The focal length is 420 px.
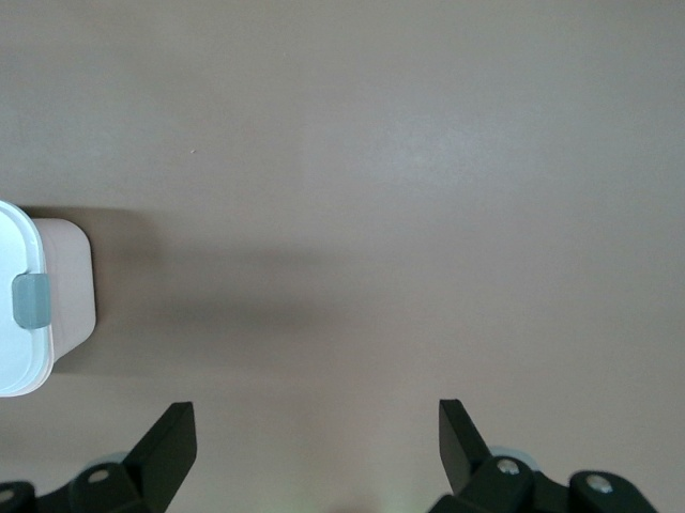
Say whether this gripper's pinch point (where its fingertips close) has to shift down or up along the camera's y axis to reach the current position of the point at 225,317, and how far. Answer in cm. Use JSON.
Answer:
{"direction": "down", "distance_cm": 3.1}

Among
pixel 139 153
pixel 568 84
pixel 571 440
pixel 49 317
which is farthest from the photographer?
pixel 571 440

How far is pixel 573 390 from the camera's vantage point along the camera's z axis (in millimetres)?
625

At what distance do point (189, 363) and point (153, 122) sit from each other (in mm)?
365

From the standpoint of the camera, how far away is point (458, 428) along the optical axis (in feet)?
0.418

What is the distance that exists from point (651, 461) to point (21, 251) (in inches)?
36.32

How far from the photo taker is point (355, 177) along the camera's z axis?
587 mm

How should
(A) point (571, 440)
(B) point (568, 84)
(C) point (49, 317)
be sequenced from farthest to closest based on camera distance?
1. (A) point (571, 440)
2. (B) point (568, 84)
3. (C) point (49, 317)

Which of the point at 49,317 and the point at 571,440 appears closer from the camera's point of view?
the point at 49,317

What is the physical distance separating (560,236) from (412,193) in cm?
22.0

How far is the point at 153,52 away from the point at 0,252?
0.324 meters

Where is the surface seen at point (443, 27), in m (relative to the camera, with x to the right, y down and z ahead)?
(0.132, -0.310, 0.550)

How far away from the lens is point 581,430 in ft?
2.082

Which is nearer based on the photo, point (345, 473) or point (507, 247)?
point (507, 247)

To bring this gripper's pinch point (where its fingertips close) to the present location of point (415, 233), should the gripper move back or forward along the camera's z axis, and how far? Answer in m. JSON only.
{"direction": "forward", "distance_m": 0.433}

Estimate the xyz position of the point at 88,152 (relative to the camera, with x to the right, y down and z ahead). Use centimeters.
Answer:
(-37.3, -15.4, 59.7)

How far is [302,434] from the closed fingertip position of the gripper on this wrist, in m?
0.541

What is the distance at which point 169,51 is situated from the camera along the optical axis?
0.570 metres

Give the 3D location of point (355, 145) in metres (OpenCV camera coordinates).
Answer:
(0.015, -0.157, 0.580)

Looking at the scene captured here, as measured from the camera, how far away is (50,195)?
0.609m

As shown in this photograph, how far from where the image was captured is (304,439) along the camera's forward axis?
656mm

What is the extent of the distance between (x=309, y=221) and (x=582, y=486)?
1.728 feet

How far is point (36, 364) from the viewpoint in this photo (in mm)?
489

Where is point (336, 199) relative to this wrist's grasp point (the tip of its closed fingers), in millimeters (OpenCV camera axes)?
(-1, -144, 429)

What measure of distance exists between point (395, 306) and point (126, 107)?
1.577 ft

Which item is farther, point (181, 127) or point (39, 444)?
point (39, 444)

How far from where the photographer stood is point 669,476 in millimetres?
641
